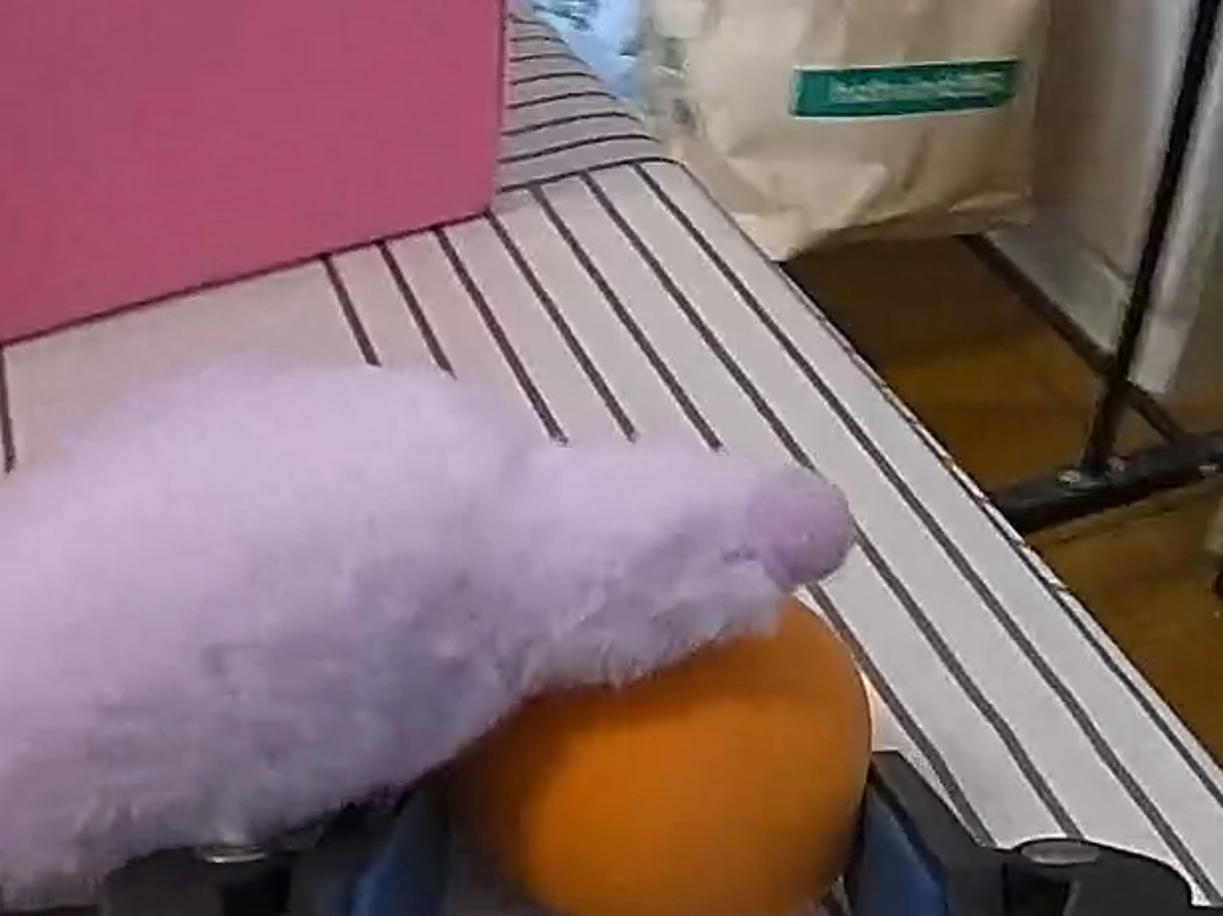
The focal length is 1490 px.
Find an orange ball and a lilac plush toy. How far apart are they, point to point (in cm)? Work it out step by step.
Orange ball: at (676, 807), depth ≈ 13.1 cm
Lilac plush toy: at (268, 593), depth ≈ 11.7 cm
Offset in the image plane ≈ 3.9 cm
Depth offset = 13.1 − 11.7 = 1.4 cm
Total distance = √(offset in the image plane² + depth offset²) = √(3.9² + 1.4²) = 4.1 cm
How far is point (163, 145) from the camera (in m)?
0.232
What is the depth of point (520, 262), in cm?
26.2
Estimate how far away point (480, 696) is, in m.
0.127
